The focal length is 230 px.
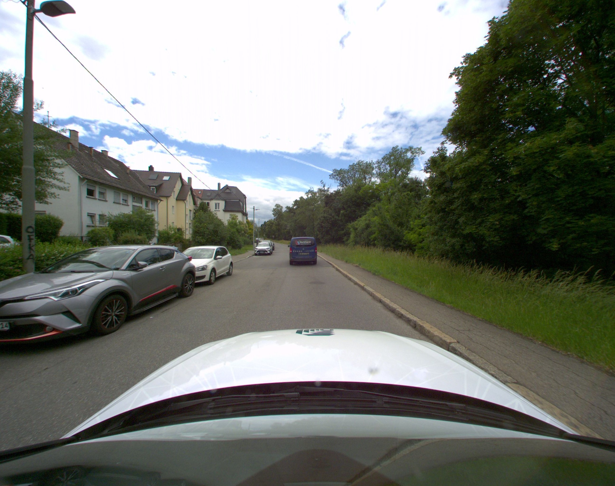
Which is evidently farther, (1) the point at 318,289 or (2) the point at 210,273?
(2) the point at 210,273

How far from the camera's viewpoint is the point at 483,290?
6.59 meters

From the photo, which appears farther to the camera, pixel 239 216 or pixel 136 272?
pixel 239 216

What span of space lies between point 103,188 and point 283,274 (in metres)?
26.3

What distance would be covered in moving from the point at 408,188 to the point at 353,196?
585 inches

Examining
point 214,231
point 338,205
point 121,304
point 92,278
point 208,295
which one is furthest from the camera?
point 338,205

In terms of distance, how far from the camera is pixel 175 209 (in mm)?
44618

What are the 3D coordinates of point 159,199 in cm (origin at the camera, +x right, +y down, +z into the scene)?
(-2700, -727, 4070)

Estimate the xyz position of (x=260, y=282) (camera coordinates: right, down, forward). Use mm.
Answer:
(-1956, 1540, 8782)

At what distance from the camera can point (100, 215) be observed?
24.6 m

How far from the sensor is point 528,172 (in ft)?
22.3

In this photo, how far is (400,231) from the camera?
17.3 m

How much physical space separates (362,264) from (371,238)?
7.74 m

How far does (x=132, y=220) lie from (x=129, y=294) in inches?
962

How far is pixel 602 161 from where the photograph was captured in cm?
568

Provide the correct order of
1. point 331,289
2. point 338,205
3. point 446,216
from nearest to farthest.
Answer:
point 331,289 → point 446,216 → point 338,205

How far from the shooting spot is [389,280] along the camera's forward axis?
8899mm

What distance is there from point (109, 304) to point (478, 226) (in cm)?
1007

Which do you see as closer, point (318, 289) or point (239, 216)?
point (318, 289)

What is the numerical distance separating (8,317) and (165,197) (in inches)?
1746

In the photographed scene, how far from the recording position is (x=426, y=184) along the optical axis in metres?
9.95

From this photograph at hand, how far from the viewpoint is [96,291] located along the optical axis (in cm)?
378

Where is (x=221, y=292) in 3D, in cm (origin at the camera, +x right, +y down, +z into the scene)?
(-276, 153, 707)
